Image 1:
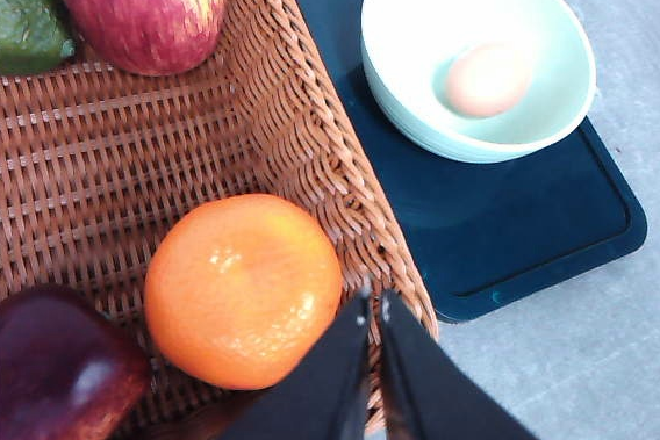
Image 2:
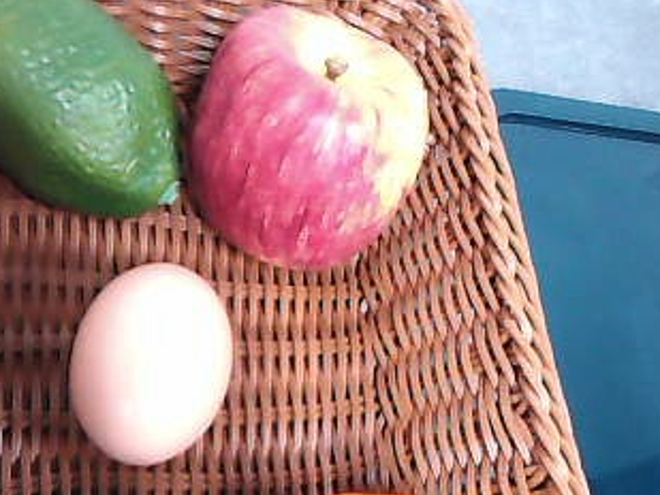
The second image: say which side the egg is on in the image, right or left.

Left.

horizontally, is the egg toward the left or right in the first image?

Right.

